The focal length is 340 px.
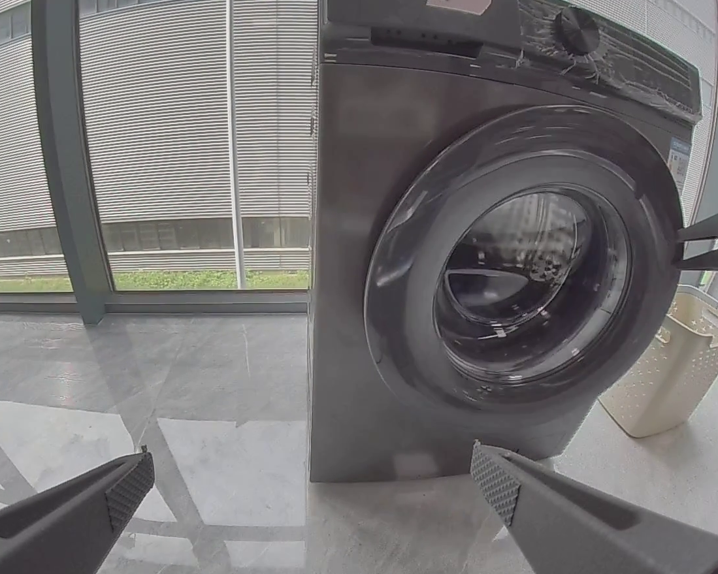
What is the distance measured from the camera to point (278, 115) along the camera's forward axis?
0.976 metres

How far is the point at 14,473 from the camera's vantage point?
455mm

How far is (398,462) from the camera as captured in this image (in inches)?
24.02

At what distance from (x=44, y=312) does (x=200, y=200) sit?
83.1cm

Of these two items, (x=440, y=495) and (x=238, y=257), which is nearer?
(x=440, y=495)

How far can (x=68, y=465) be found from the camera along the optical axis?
52.5cm

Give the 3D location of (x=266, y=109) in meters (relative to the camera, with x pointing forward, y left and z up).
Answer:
(0.960, 0.277, 0.561)

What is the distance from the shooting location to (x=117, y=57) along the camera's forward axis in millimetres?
773

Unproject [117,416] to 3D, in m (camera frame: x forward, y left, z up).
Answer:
(0.678, 0.589, -0.331)

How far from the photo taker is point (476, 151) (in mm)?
365

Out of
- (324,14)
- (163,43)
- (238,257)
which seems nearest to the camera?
(324,14)

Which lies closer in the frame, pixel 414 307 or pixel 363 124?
pixel 363 124

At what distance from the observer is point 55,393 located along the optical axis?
0.687 meters

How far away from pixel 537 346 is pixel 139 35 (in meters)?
1.323

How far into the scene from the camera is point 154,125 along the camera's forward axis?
903mm

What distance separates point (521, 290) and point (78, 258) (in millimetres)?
1239

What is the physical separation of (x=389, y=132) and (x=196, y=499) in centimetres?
70.5
